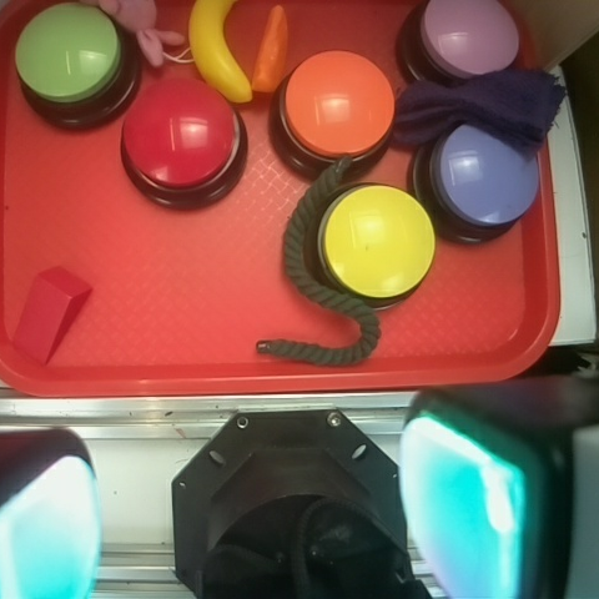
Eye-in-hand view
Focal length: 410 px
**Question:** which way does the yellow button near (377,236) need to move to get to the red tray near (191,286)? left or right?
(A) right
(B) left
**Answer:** B

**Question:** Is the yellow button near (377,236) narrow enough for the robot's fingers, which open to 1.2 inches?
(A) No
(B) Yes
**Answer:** A

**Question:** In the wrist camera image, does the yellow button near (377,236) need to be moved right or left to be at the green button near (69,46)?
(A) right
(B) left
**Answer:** B

